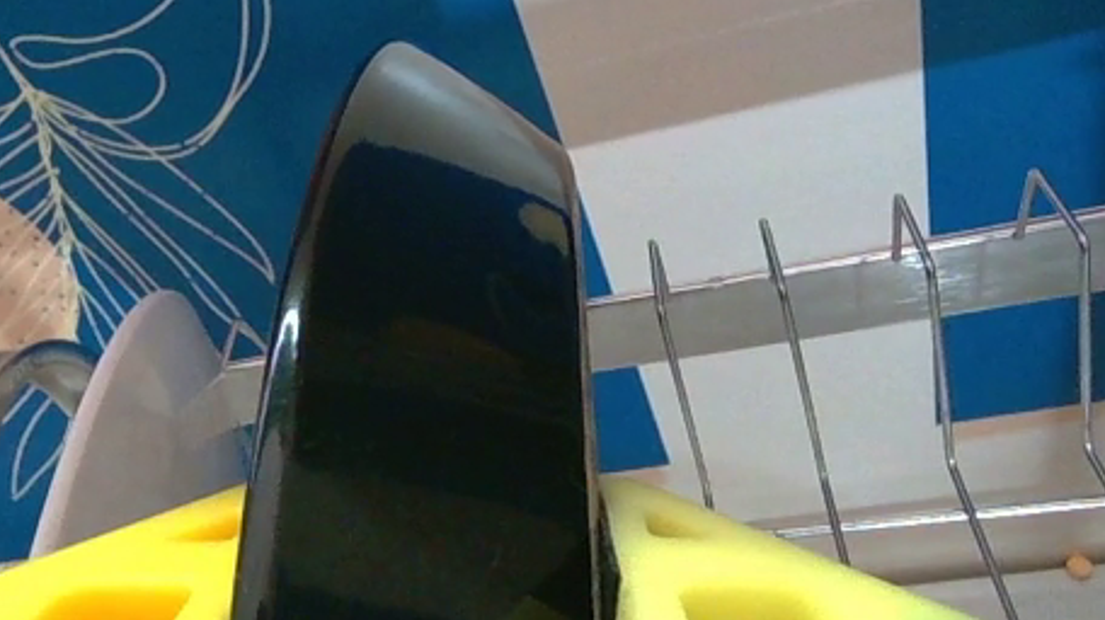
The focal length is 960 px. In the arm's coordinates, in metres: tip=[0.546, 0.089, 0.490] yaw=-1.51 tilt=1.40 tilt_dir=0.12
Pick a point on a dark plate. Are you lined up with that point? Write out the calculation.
Dark plate: at (432, 335)
Going straight down, the gripper lands at: (435, 529)
Gap right in the picture: about 0.008 m
Gap up in the picture: about 0.001 m
Picture right, in the arm's axes = (cos(yaw), sin(yaw)) = (cos(-1.51), sin(-1.51)) = (0.061, -0.998)
Picture up, in the arm's axes = (-sin(yaw), cos(yaw)) = (0.998, 0.061)
Move = gap right * picture right + gap up * picture up = 0.008 * (0.061, -0.998) + 0.001 * (0.998, 0.061) = (0.001, -0.008) m
Goal = tip + move = (0.546, 0.089) + (0.001, -0.008) = (0.547, 0.081) m
Length of the move = sqrt(0.001^2 + (-0.008)^2) = 0.008 m
Lined up (within 0.02 m)? 0.008 < 0.02, so yes
